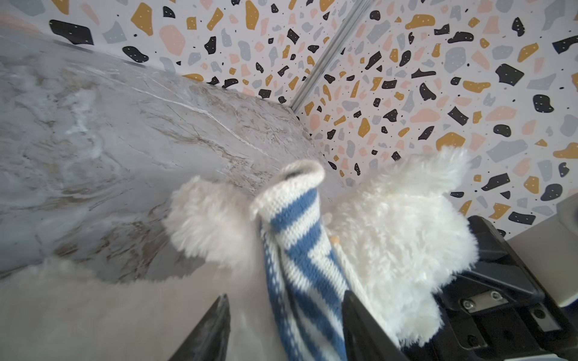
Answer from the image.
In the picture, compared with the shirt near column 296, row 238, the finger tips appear lower.
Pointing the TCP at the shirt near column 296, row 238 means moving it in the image up.
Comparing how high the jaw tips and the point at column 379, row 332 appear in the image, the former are higher.
